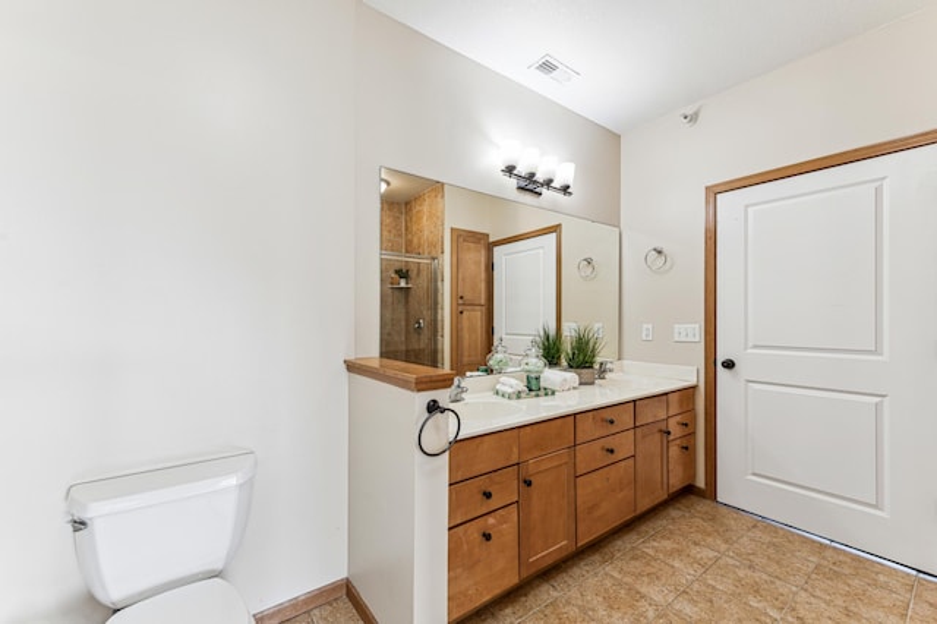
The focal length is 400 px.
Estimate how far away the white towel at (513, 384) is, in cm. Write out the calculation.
Endpoints: (498, 378), (525, 388)
True size ≈ 15.8 cm
Size in pixels = √((525 - 498)² + (388 - 378)²) = 29 px
Depth = focal length · true size / size in pixels = 400 · 15.8 / 29 = 217.9 cm
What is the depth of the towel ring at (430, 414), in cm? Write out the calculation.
Endpoints: (434, 398), (434, 457)
True size ≈ 19.1 cm
Size in pixels = 457 - 398 = 59 px
Depth = focal length · true size / size in pixels = 400 · 19.1 / 59 = 129.5 cm
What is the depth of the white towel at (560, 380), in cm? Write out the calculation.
Endpoints: (541, 379), (579, 382)
True size ≈ 23.2 cm
Size in pixels = √((579 - 541)² + (382 - 379)²) = 38 px
Depth = focal length · true size / size in pixels = 400 · 23.2 / 38 = 244.2 cm
